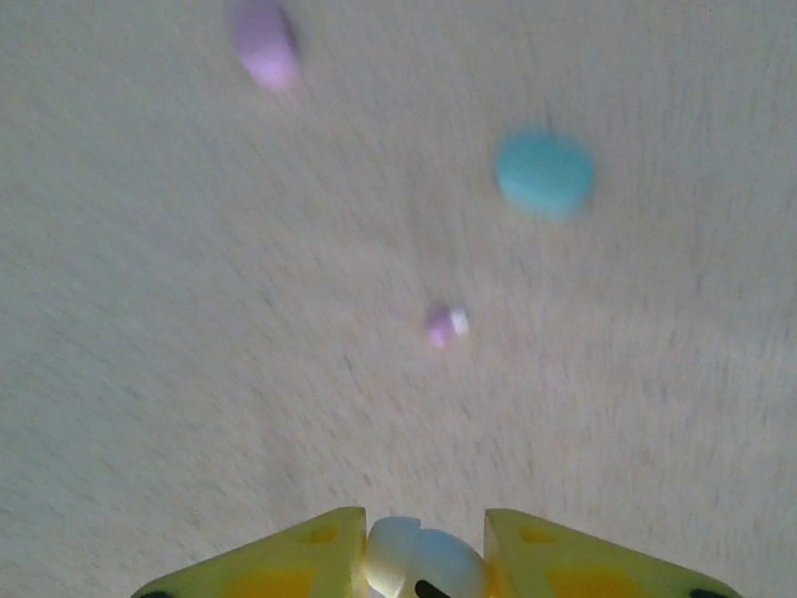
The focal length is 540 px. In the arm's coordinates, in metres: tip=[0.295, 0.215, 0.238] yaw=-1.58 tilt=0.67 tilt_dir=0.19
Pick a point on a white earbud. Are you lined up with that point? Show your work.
White earbud: pixel (424, 576)
Where the gripper would land, going straight down: (427, 536)
Offset right in the picture: about 0.002 m
Offset up in the picture: about -0.004 m
Picture right, in the arm's axes = (cos(yaw), sin(yaw)) = (cos(-1.58), sin(-1.58)) = (-0.009, -1.000)
Picture up, in the arm's axes = (-sin(yaw), cos(yaw)) = (1.000, -0.009)
Move = offset right * picture right + offset up * picture up = 0.002 * (-0.009, -1.000) + (-0.004) * (1.000, -0.009) = (-0.004, -0.002) m
Target = tip + move = (0.295, 0.215) + (-0.004, -0.002) = (0.291, 0.213) m
Length of the move = sqrt((-0.004)^2 + (-0.002)^2) = 0.004 m
Lined up (within 0.02 m)? 0.004 < 0.02, so yes
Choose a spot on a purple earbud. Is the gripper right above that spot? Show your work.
Purple earbud: pixel (445, 324)
Where the gripper would land, going straight down: (427, 536)
Offset right in the picture: about -0.022 m, ignoring height (the point only appears right of the landing spot because of the viewpoint)
Offset up in the picture: about 0.085 m
Picture right, in the arm's axes = (cos(yaw), sin(yaw)) = (cos(-1.58), sin(-1.58)) = (-0.009, -1.000)
Picture up, in the arm's axes = (-sin(yaw), cos(yaw)) = (1.000, -0.009)
Move = offset right * picture right + offset up * picture up = -0.022 * (-0.009, -1.000) + 0.085 * (1.000, -0.009) = (0.085, 0.021) m
Target = tip + move = (0.295, 0.215) + (0.085, 0.021) = (0.380, 0.236) m
Length of the move = sqrt(0.085^2 + 0.021^2) = 0.088 m
Lined up (within 0.02 m)? 0.088 >= 0.02, so no
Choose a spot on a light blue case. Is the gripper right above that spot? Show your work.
Light blue case: pixel (544, 172)
Where the gripper would land, going straight down: (427, 536)
Offset right in the picture: about 0.040 m
Offset up in the picture: about 0.169 m
Picture right, in the arm's axes = (cos(yaw), sin(yaw)) = (cos(-1.58), sin(-1.58)) = (-0.009, -1.000)
Picture up, in the arm's axes = (-sin(yaw), cos(yaw)) = (1.000, -0.009)
Move = offset right * picture right + offset up * picture up = 0.040 * (-0.009, -1.000) + 0.169 * (1.000, -0.009) = (0.169, -0.042) m
Target = tip + move = (0.295, 0.215) + (0.169, -0.042) = (0.464, 0.173) m
Length of the move = sqrt(0.169^2 + (-0.042)^2) = 0.174 m
Lined up (within 0.02 m)? 0.174 >= 0.02, so no
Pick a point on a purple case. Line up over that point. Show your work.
Purple case: pixel (266, 42)
Where the gripper would land, going straight down: (427, 536)
Offset right in the picture: about -0.138 m
Offset up in the picture: about 0.284 m
Picture right, in the arm's axes = (cos(yaw), sin(yaw)) = (cos(-1.58), sin(-1.58)) = (-0.009, -1.000)
Picture up, in the arm's axes = (-sin(yaw), cos(yaw)) = (1.000, -0.009)
Move = offset right * picture right + offset up * picture up = -0.138 * (-0.009, -1.000) + 0.284 * (1.000, -0.009) = (0.285, 0.135) m
Target = tip + move = (0.295, 0.215) + (0.285, 0.135) = (0.580, 0.350) m
Length of the move = sqrt(0.285^2 + 0.135^2) = 0.315 m
Lined up already (within 0.02 m)? 0.315 >= 0.02, so no
